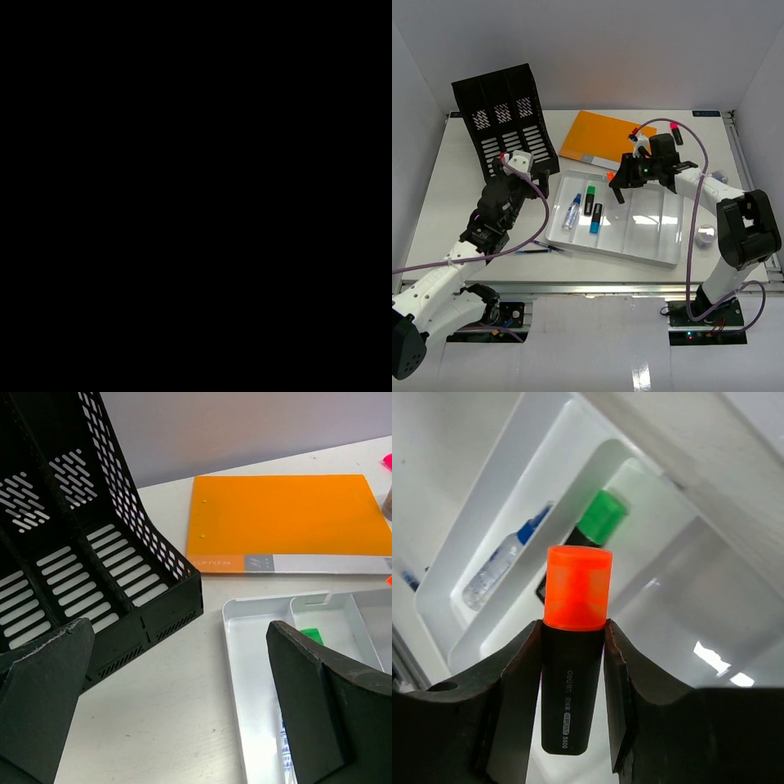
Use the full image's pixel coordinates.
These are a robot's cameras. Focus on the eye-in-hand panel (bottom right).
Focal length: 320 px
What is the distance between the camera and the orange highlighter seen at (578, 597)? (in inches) 5.0 inches
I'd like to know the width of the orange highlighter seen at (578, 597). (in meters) 0.025 meters
